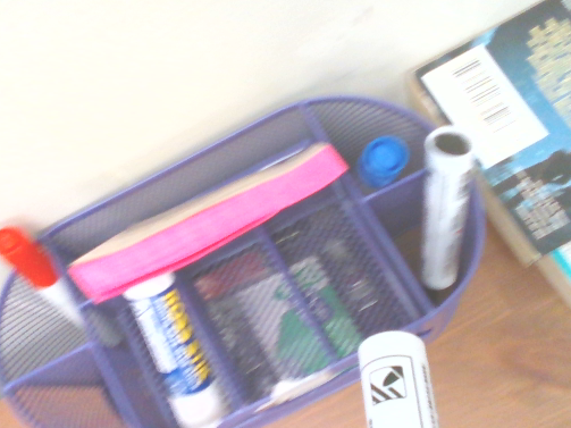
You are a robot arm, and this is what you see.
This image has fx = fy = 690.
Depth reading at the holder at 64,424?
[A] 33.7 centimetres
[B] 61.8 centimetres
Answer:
A
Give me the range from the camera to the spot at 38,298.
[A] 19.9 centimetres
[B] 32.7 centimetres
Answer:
B
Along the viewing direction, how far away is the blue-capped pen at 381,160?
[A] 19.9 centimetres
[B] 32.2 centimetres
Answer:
B
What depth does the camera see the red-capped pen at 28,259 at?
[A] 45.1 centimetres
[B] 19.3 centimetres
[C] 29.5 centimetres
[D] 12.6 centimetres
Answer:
C
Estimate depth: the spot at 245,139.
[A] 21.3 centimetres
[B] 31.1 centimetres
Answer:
B
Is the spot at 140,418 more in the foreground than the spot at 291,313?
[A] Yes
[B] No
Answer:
A
